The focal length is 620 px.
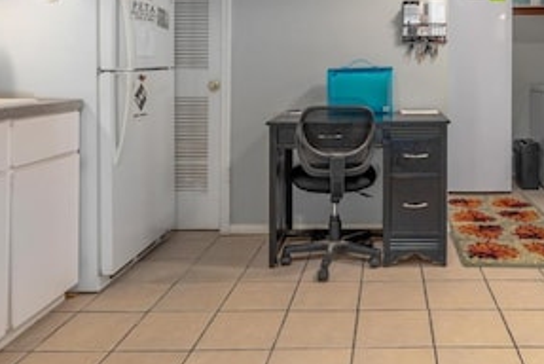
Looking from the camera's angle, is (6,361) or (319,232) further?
(319,232)

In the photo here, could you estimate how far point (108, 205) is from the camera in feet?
10.5

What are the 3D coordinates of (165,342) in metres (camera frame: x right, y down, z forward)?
(-0.39, 0.61, 2.59)

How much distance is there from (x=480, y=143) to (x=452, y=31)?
0.97m

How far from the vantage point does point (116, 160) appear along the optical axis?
3194 millimetres

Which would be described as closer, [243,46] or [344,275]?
[344,275]

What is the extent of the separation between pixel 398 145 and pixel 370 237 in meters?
0.70

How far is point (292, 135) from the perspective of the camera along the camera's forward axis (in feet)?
11.0

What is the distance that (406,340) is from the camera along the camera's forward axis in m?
2.43

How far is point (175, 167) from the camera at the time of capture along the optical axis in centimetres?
419

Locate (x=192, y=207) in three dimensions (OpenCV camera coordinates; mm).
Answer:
(-492, 154, 4248)

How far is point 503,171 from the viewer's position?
5.01m

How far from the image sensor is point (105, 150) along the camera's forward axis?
3.15 meters

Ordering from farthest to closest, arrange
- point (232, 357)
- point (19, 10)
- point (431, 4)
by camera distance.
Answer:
point (431, 4) > point (19, 10) > point (232, 357)

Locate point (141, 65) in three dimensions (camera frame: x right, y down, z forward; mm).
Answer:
(-668, -620, 3403)

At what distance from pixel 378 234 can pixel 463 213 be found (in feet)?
3.37

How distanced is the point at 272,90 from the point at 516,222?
1.88m

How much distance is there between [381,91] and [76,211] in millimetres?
1760

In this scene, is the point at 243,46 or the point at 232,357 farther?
the point at 243,46

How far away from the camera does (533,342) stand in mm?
2319

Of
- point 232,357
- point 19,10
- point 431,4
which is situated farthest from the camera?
point 431,4

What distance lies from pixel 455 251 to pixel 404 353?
1.40m

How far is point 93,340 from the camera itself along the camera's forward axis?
105 inches
